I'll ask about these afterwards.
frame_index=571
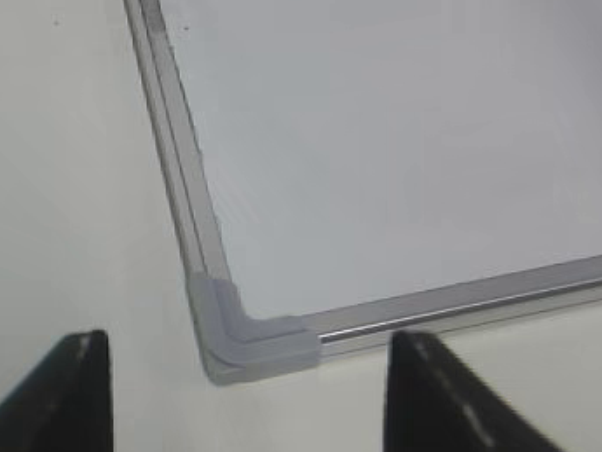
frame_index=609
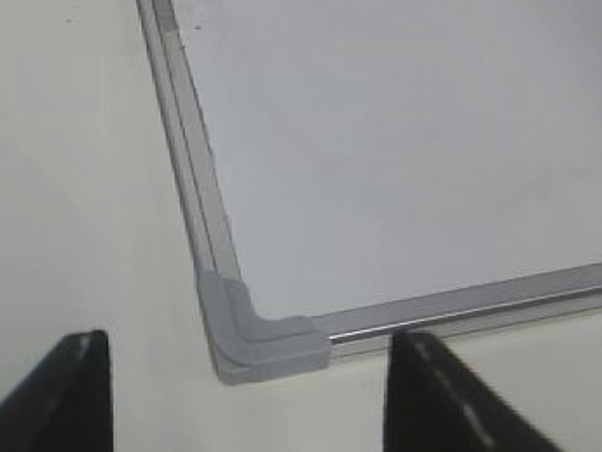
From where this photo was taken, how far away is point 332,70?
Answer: Its depth is about 18.1 in.
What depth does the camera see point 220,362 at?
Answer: That's 14.4 in.
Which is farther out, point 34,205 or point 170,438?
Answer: I'd go with point 34,205.
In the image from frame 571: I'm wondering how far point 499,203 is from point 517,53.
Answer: approx 4.0 in
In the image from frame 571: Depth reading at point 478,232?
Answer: 16.1 in, roughly.
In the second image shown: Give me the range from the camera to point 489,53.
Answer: It's about 18.6 in away.
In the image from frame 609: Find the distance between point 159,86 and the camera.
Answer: Approximately 17.7 in.
